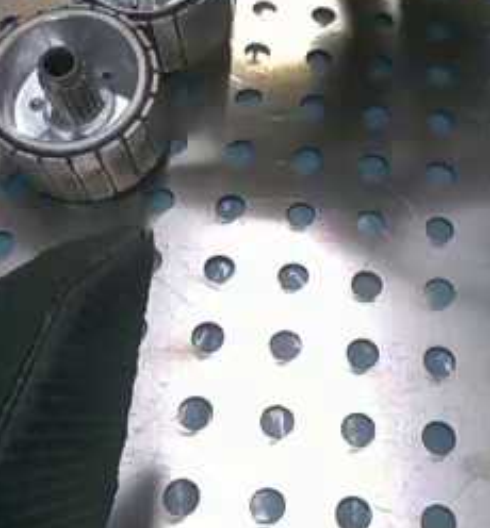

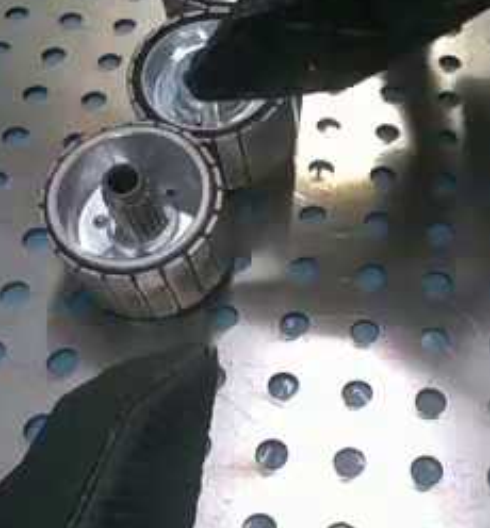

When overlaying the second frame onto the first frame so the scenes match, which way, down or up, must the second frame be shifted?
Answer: up
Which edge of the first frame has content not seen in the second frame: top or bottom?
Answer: bottom
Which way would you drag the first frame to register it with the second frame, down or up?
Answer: down
